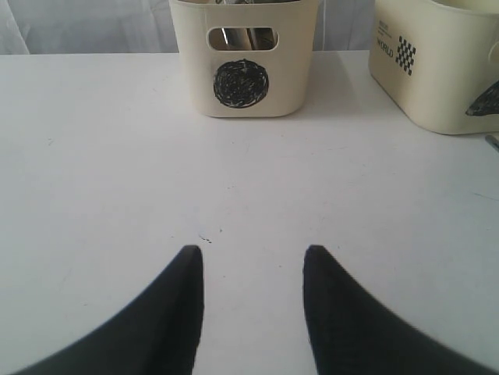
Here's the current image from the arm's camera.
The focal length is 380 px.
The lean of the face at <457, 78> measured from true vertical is 8°.
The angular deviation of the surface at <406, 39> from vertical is 5°.
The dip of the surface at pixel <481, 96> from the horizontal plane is 85°.
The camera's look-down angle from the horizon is 39°.
